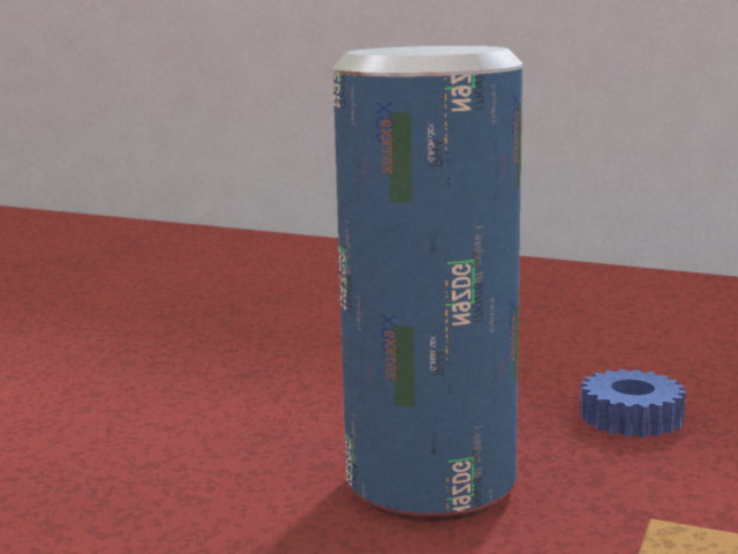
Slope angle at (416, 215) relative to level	90°
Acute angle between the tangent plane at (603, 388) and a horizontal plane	0°
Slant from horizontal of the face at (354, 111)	90°
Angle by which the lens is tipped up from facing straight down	75°
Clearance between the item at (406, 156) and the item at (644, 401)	46 millimetres
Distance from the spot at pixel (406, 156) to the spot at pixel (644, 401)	142 millimetres
